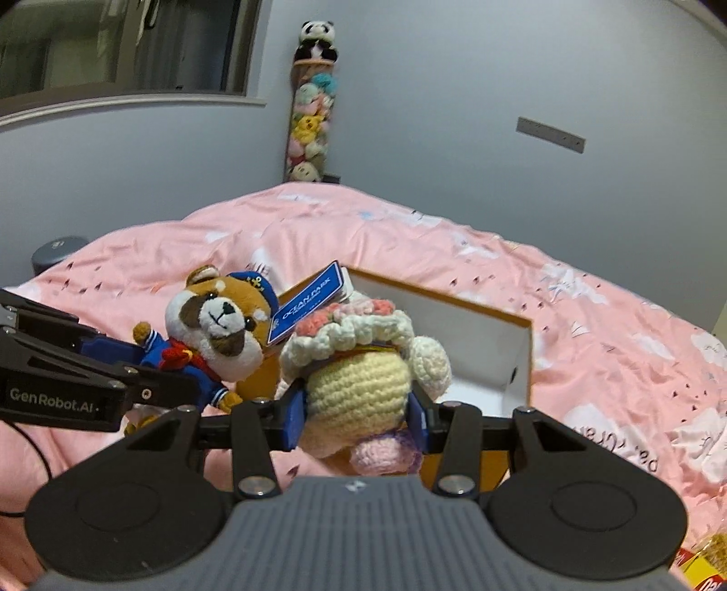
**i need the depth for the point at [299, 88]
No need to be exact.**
185 cm

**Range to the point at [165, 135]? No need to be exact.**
124 cm

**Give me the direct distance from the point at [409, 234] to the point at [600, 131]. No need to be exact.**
163 cm

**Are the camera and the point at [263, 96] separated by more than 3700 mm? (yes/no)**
no

